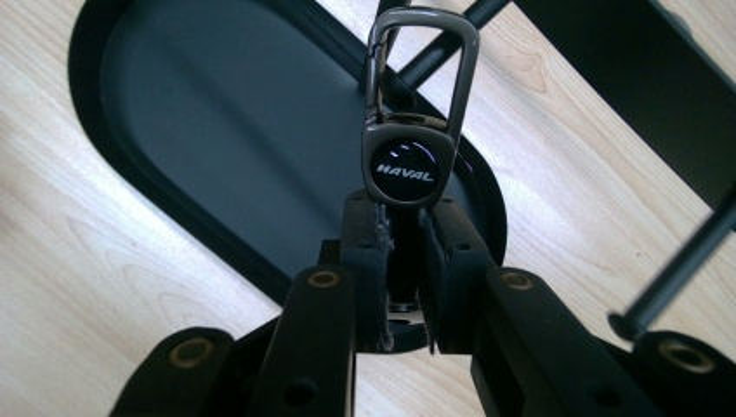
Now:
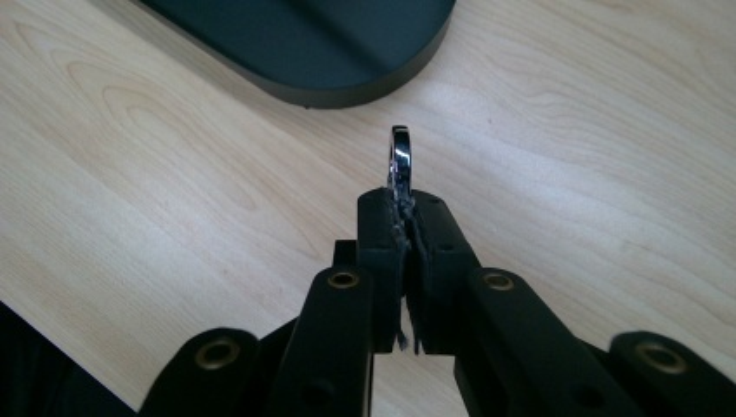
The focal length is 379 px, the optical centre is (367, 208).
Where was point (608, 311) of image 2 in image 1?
out of view
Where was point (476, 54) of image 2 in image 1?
hidden
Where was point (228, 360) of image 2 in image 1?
on the gripper
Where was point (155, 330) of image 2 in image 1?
out of view
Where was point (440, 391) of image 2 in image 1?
out of view
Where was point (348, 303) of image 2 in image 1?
on the gripper
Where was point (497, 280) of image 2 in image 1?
on the gripper
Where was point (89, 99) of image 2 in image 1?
[144, 303]
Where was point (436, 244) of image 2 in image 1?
on the gripper
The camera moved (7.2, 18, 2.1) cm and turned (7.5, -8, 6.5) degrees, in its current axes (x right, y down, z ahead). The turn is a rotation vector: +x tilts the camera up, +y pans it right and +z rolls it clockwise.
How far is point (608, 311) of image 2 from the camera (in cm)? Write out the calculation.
In image 1: out of view, so can't triangulate
Estimated depth ~ 21.0 cm
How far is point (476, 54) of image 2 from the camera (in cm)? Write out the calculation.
In image 1: hidden, so can't triangulate
Estimated depth ~ 22.8 cm
